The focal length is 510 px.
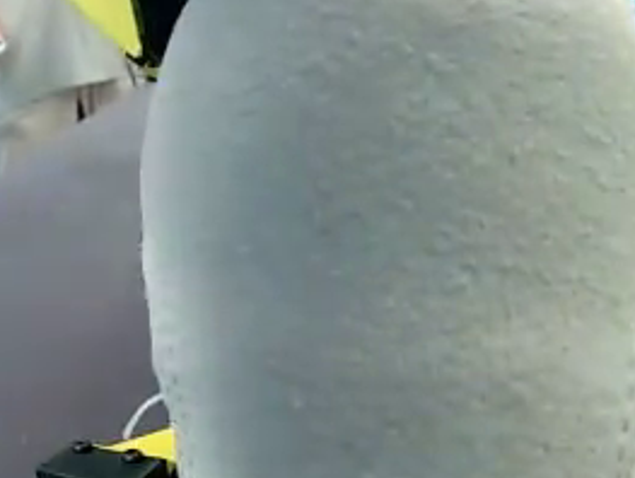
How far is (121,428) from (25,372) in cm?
6.6

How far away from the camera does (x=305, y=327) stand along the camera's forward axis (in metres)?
0.05

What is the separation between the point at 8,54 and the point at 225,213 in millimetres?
1049

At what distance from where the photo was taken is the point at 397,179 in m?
0.05

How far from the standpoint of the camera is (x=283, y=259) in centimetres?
5.0

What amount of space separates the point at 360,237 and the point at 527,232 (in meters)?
0.02

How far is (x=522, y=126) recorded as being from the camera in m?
0.04

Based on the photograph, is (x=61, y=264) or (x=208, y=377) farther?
(x=61, y=264)

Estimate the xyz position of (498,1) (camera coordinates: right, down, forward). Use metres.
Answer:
(0.017, -0.024, 0.044)

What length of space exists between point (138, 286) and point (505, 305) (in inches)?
8.46

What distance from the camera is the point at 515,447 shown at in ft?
0.15

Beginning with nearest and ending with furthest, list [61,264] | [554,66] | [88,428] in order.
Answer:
1. [554,66]
2. [88,428]
3. [61,264]

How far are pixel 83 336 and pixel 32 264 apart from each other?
0.10 m

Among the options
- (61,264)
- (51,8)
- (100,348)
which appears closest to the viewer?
(100,348)

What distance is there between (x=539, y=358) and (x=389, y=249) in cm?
1.9

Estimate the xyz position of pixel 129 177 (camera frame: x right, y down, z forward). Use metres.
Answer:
(-0.147, -0.046, 0.374)

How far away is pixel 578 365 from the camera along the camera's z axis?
47mm

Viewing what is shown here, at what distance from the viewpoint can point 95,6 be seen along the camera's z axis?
0.12 meters

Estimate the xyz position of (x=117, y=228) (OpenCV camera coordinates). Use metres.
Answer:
(-0.124, -0.006, 0.296)

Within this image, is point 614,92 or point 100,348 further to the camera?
point 100,348

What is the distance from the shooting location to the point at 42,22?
82.3 centimetres

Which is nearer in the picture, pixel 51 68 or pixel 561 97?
pixel 561 97

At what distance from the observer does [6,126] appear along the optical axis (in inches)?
34.26
